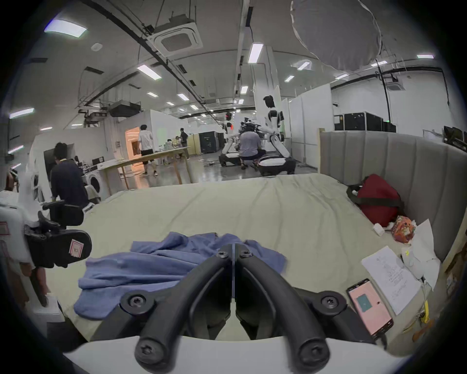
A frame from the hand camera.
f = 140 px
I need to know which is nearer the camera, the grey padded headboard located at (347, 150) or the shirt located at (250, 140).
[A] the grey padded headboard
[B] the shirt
[A] the grey padded headboard
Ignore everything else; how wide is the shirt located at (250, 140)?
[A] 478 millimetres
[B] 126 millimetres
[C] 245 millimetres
[A] 478 millimetres
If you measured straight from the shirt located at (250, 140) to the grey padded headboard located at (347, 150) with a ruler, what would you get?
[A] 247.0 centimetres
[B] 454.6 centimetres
[A] 247.0 centimetres
